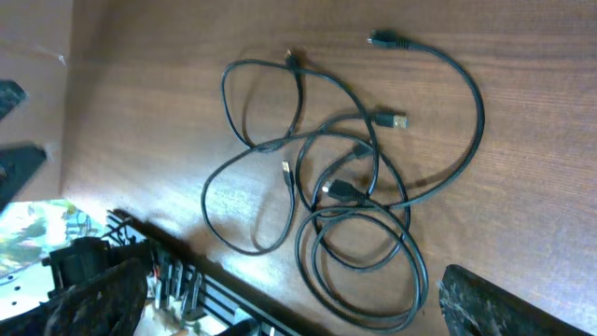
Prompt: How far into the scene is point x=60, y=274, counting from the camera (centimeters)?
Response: 41.1 cm

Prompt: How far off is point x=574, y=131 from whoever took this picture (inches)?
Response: 9.3 in

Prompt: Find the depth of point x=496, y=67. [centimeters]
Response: 26.5 cm

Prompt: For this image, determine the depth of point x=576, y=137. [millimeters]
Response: 235 mm

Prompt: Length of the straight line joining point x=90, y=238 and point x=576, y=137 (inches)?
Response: 23.4 in

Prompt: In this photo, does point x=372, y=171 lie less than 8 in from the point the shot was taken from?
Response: no

